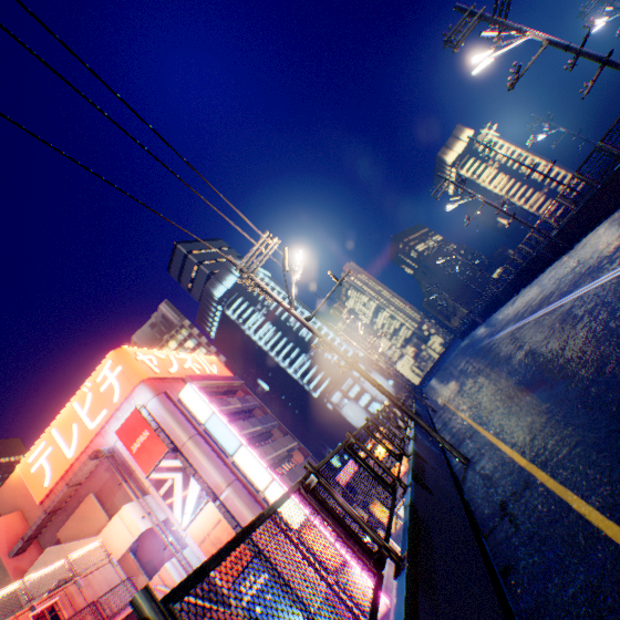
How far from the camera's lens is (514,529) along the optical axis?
521cm

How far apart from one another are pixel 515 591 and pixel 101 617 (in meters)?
22.9

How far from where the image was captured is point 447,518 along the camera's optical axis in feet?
19.1

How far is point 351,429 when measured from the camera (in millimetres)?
75222

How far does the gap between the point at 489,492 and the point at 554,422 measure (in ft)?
5.92

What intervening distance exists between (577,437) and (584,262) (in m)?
12.7

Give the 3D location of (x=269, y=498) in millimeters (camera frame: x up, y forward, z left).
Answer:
(-13543, 26194, 2890)

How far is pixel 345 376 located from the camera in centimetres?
7753

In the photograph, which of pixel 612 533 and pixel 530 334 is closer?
pixel 612 533

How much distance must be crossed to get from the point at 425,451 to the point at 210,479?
66.7 feet

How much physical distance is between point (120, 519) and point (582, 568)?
2796 centimetres

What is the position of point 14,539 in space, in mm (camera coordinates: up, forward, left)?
(-17137, 27741, 22058)

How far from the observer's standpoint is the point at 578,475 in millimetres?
4719

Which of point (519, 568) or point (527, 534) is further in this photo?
point (527, 534)

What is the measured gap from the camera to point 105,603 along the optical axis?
20.1m

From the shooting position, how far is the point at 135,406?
2765 cm

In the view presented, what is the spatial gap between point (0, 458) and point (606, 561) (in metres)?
69.3

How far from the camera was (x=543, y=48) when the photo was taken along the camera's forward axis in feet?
39.7

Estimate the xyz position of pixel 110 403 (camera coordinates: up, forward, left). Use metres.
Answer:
(-7.51, 29.31, 16.13)

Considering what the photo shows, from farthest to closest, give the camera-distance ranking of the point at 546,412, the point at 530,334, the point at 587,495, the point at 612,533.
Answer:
the point at 530,334 > the point at 546,412 > the point at 587,495 > the point at 612,533

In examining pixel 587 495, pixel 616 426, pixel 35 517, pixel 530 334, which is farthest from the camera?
pixel 35 517

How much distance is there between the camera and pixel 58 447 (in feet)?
98.1

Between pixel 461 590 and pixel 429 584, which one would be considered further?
pixel 461 590
